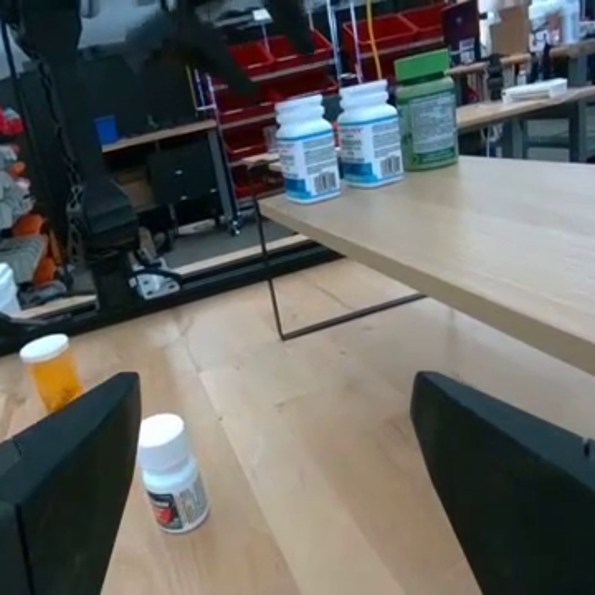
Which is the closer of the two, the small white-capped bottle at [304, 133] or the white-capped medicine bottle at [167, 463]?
The white-capped medicine bottle is nearer.
